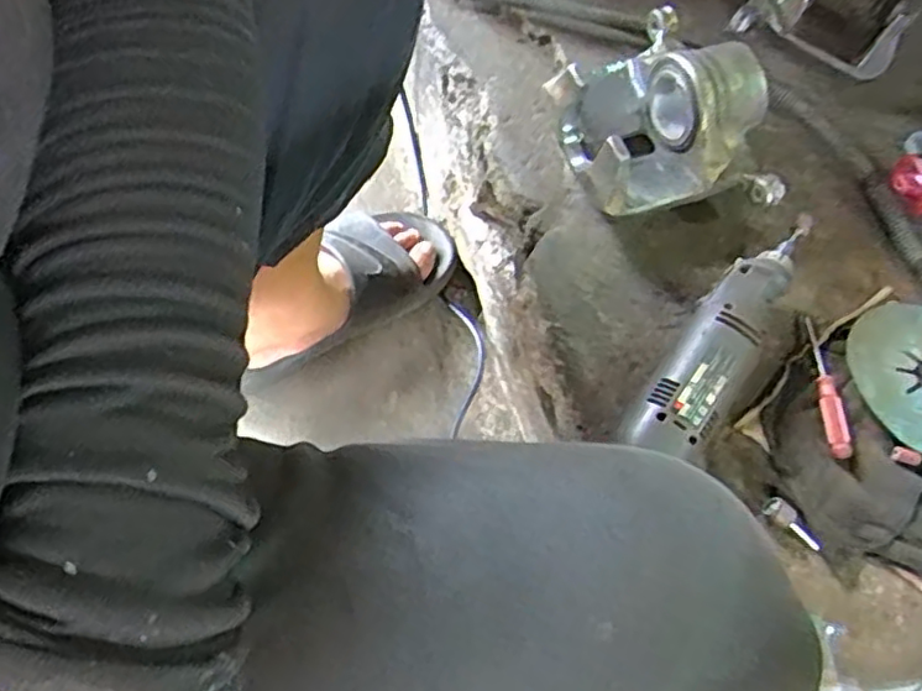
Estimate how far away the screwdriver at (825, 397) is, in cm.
48.5
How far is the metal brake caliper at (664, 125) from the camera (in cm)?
53.5
